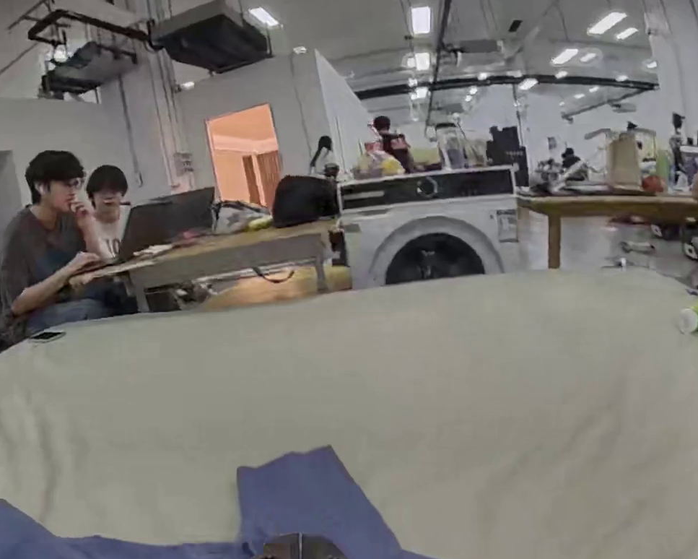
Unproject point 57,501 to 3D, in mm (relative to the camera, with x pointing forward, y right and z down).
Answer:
(323, -319, 232)

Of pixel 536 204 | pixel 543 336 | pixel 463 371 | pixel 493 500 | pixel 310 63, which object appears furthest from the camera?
pixel 310 63

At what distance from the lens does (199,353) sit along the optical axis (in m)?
0.758

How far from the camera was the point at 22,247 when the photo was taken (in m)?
1.301

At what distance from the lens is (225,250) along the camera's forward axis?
4.174ft

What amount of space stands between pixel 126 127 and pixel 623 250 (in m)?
6.722

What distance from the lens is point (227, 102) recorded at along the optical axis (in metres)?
6.006

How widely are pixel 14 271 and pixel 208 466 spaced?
4.880 ft

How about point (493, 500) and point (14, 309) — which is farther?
point (14, 309)

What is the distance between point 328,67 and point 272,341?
663.8 cm

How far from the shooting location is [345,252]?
1442 mm

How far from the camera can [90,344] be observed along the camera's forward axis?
3.045 ft

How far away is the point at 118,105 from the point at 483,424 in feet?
22.691

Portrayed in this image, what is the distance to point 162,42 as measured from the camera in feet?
14.974

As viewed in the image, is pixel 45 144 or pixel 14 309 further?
pixel 45 144

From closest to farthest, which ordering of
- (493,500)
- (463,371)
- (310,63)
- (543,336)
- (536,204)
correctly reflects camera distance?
1. (493,500)
2. (463,371)
3. (543,336)
4. (536,204)
5. (310,63)

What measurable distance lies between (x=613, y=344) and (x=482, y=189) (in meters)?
0.835

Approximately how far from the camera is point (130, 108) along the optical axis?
18.091 ft

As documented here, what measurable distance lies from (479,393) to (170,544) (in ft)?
1.245

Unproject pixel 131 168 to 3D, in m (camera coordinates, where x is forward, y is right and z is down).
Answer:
(5.680, -3.268, -1.847)

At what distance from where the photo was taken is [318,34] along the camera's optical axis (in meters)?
7.251

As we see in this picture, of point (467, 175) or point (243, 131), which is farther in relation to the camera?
point (243, 131)

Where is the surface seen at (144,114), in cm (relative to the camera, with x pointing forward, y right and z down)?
(556.0, -301.1, -267.7)
